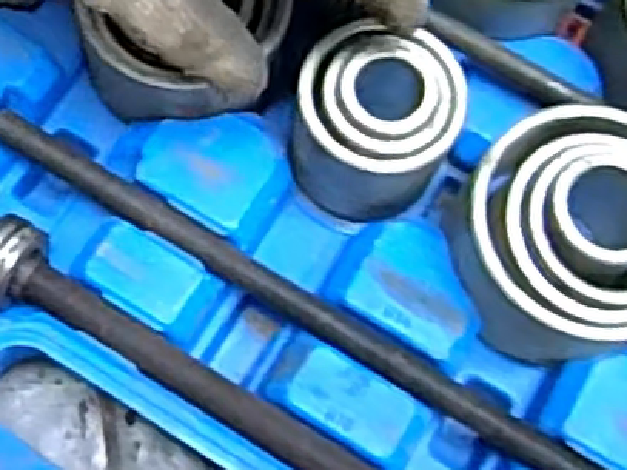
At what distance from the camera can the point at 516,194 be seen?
36.2cm

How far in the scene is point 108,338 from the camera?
1.196 ft

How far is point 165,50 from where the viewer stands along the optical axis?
32.6 cm

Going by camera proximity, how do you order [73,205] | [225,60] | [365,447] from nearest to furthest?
[225,60], [365,447], [73,205]

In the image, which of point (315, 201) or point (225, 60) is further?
point (315, 201)

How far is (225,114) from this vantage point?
39.6cm

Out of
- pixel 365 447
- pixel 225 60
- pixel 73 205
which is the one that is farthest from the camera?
pixel 73 205

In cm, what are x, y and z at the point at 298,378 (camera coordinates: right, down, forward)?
(-0.6, 5.3, 36.7)

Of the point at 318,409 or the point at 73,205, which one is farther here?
the point at 73,205

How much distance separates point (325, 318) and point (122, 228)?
0.085 meters

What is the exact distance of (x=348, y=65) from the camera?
1.198ft

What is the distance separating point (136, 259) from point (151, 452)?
0.082 m

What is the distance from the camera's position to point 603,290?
355 millimetres

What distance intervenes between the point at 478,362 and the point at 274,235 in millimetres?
96

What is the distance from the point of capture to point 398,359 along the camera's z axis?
37.3 cm

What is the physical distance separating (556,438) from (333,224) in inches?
4.70

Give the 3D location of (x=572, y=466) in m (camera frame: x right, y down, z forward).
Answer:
(0.093, 0.083, 0.369)

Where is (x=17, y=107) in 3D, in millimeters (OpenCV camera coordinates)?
(-120, -52, 395)

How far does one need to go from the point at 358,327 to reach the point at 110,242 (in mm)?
100

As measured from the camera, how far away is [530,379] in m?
0.398

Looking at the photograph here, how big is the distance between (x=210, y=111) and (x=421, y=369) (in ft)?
0.425

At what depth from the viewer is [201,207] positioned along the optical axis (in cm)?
38.5
